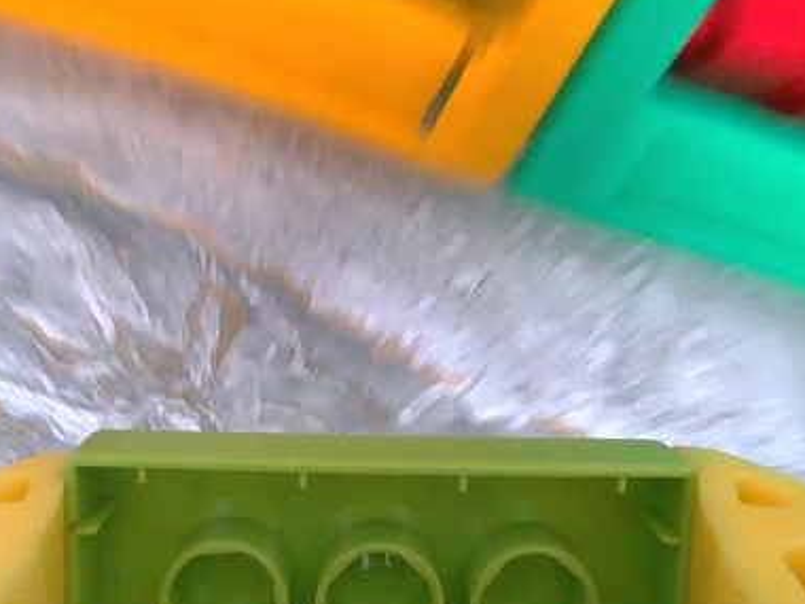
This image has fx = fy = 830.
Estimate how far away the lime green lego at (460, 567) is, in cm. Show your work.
Real size ≈ 6.1 cm
Edge pixels: (68, 567), (685, 567)
Apparent size = 685 - 68 = 617 px
Distance from the camera = focal length * real size / apparent size = 830 * 6.1 / 617 = 8.2 cm
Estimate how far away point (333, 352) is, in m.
0.168
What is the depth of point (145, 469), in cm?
8.0
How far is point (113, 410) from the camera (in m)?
0.161
